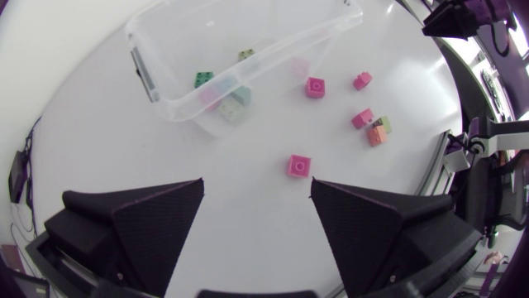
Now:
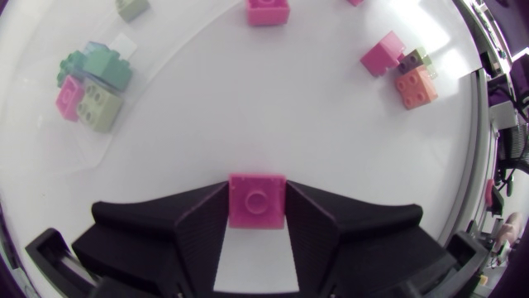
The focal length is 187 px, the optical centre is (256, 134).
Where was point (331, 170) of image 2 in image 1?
[328, 163]
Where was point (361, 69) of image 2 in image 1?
[351, 125]
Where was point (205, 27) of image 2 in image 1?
[287, 91]
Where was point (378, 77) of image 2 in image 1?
[359, 129]
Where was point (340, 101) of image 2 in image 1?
[337, 136]
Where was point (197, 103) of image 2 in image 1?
[281, 124]
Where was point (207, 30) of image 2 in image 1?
[288, 93]
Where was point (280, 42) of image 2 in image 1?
[318, 107]
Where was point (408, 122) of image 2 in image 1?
[371, 153]
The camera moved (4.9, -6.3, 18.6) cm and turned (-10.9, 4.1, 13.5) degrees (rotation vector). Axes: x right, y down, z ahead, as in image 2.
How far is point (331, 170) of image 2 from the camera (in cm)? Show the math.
Match in image 1: (328, 163)
Lens distortion: small
Corrected for the turn = (328, 163) rotated by (10.9, -4.1, -13.5) degrees = (313, 112)
Shift in y = 112 - 170 = -58 px
Pixels from centre = 112 - 134 = -22 px
Depth = (focal length * move down - pixels from centre * move ahead) / shift = (187 * (-6.3) - (-22) * 18.6) / (-58) = (-1178.1 - (-409.2)) / (-58) = -768.9 / (-58) = 13.3 cm
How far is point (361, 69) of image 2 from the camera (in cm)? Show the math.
Match in image 1: (351, 125)
Lens distortion: too large to triangulate
Depth by eye ~ 13.4 cm
